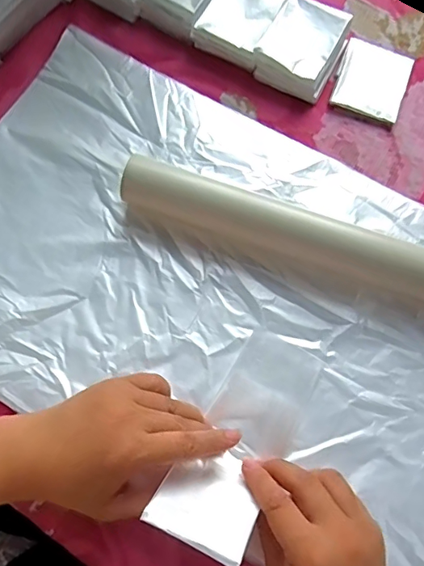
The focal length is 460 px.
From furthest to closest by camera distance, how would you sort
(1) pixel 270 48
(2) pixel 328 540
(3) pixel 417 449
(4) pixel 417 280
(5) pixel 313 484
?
(1) pixel 270 48
(4) pixel 417 280
(3) pixel 417 449
(5) pixel 313 484
(2) pixel 328 540

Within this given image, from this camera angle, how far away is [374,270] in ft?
1.21

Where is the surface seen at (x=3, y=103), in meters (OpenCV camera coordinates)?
(-0.188, -0.162, 0.423)

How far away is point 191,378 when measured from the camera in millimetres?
349

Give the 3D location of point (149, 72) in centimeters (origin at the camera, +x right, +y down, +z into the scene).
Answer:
(-5.8, -19.5, 43.4)

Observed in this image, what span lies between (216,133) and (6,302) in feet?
0.75

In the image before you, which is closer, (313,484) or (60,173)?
(313,484)

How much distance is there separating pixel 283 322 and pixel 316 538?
0.15 meters

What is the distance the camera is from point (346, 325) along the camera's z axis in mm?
361

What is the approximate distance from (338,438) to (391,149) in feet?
0.85

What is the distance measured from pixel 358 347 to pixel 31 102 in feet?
1.17

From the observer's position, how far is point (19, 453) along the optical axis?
0.900 feet

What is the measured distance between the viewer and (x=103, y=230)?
38.6 cm

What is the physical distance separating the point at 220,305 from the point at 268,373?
2.58 inches

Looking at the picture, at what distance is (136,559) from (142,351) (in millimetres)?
144

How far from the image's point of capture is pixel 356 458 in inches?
13.04

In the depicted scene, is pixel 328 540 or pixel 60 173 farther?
pixel 60 173

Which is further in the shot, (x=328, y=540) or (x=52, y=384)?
(x=52, y=384)

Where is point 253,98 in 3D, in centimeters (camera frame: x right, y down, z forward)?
(4.0, -17.4, 43.8)

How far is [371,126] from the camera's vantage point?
42.7 centimetres

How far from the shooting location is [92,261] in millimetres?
376

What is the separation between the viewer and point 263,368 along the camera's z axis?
0.35 metres

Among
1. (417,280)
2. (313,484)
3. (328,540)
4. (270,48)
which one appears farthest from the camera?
(270,48)
